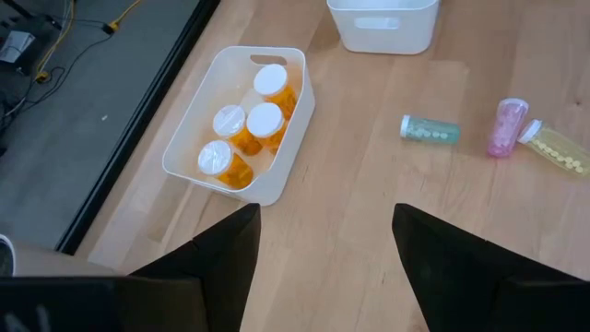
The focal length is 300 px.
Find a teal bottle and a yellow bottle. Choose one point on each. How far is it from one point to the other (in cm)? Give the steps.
Teal bottle: at (420, 129), depth ~ 35.5 cm
Yellow bottle: at (230, 128), depth ~ 37.4 cm
Offset in the image plane ~ 23.0 cm
Depth offset = 37.4 - 35.5 = 1.9 cm
Straight-line distance = sqrt(offset in the image plane**2 + depth offset**2) = sqrt(23.0**2 + 1.9**2) = 23.1 cm
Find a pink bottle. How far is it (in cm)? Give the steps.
Location: (513, 107)
Edges: (494, 156), (516, 99)
Size in pixels = sqrt((516 - 494)**2 + (156 - 99)**2) = 61 px
Physical size ~ 6.7 cm
Depth = focal length * physical size / size in pixels = 300 * 6.7 / 61 = 33.0 cm
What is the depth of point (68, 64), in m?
2.448
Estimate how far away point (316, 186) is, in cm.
38.5
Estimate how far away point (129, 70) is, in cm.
214.4
